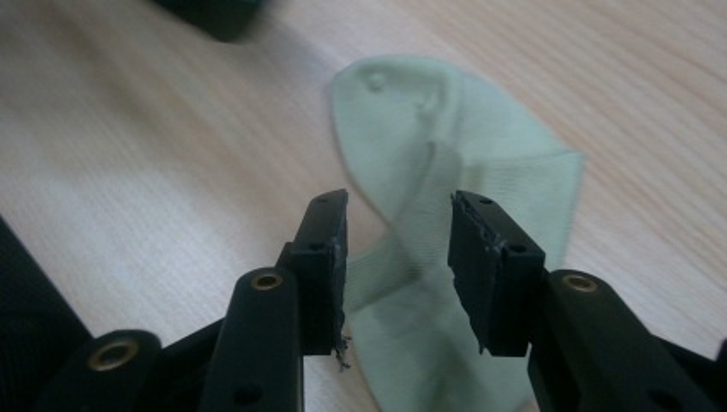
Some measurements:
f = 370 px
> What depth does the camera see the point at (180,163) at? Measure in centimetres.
14.7
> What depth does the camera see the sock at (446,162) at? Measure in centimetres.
14.9
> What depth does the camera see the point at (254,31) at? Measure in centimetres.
16.6
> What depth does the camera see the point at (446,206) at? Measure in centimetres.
14.4
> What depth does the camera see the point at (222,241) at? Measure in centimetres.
13.9
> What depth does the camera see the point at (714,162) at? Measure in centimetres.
15.3
